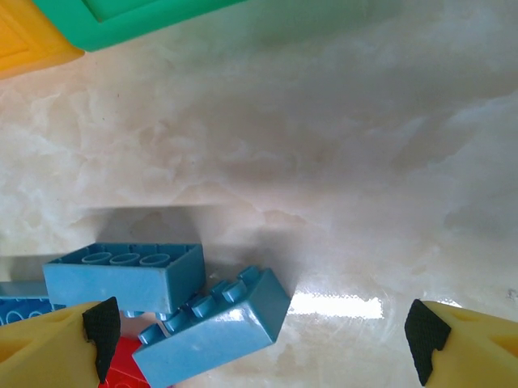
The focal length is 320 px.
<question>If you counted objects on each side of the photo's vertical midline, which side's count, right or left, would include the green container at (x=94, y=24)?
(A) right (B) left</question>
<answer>B</answer>
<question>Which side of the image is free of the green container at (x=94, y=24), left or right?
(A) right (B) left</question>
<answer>A</answer>
